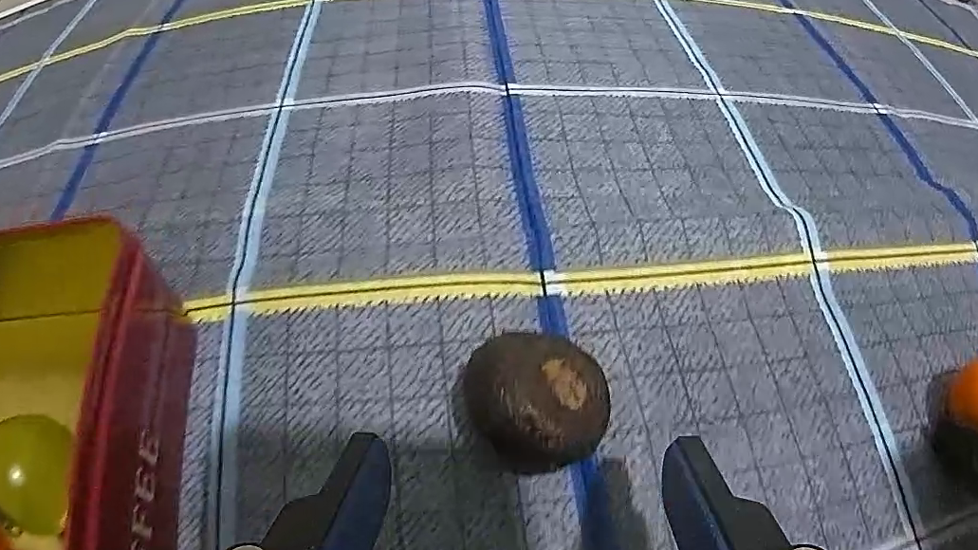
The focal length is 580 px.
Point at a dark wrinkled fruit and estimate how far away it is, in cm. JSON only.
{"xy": [533, 394], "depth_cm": 13.7}
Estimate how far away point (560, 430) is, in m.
0.136
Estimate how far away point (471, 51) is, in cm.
26.7
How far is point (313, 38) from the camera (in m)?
0.273
